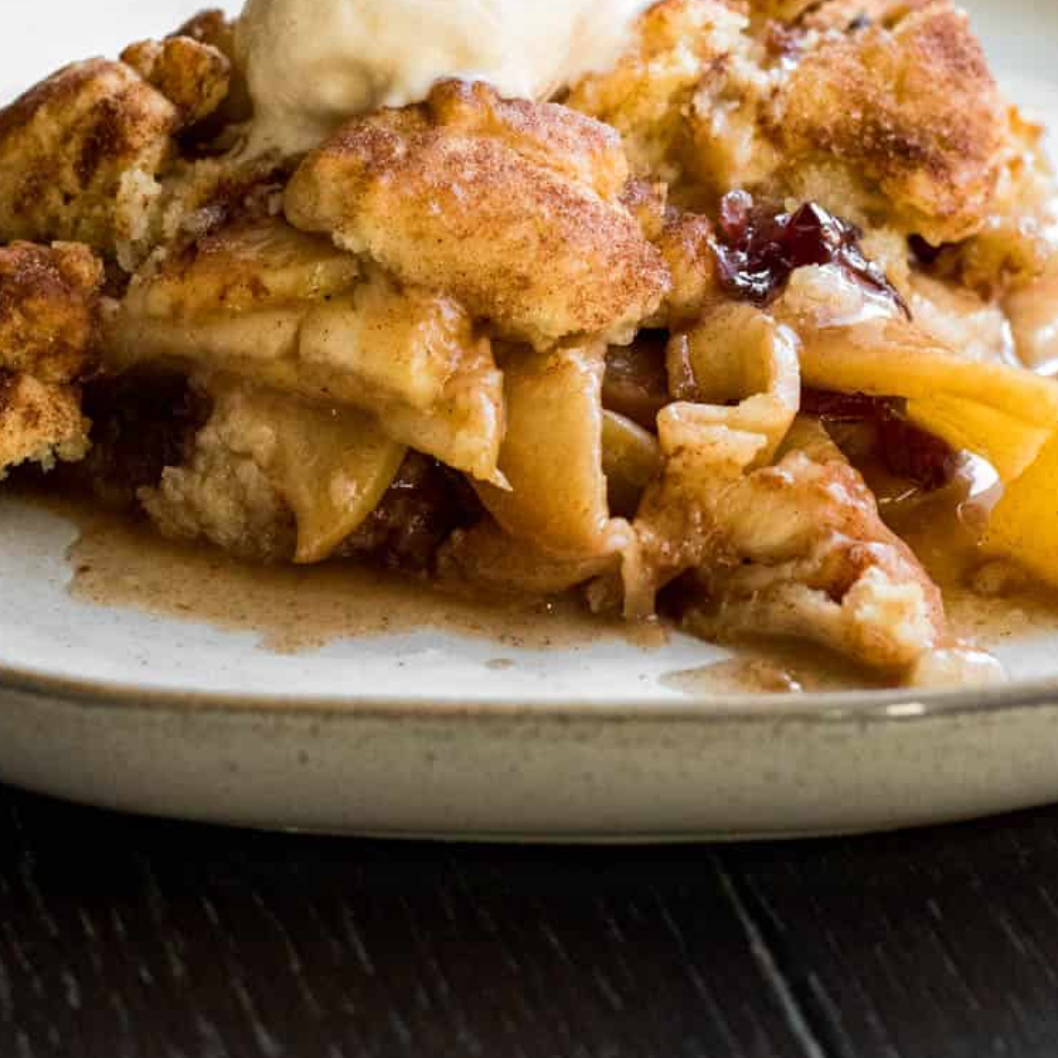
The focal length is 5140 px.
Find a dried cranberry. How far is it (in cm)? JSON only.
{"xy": [789, 247], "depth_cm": 63.3}
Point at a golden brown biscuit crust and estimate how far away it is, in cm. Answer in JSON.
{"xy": [489, 211], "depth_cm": 60.2}
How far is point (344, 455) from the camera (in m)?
0.605
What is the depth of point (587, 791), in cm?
56.8
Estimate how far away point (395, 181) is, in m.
0.603
